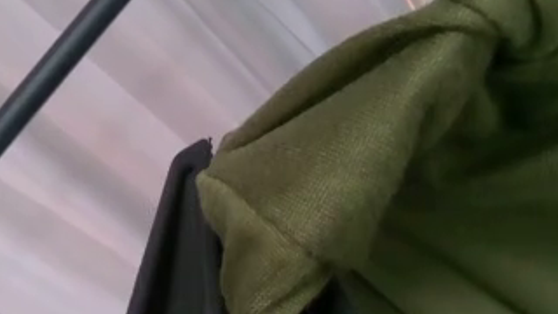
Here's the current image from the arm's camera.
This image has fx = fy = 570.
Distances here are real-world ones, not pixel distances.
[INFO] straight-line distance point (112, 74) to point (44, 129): 172 mm
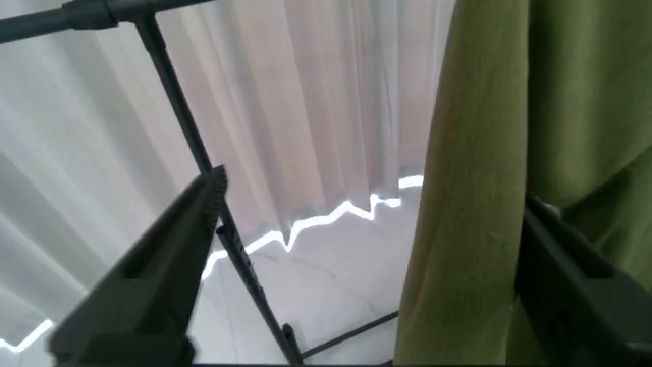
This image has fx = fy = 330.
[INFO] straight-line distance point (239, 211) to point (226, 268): 267 mm
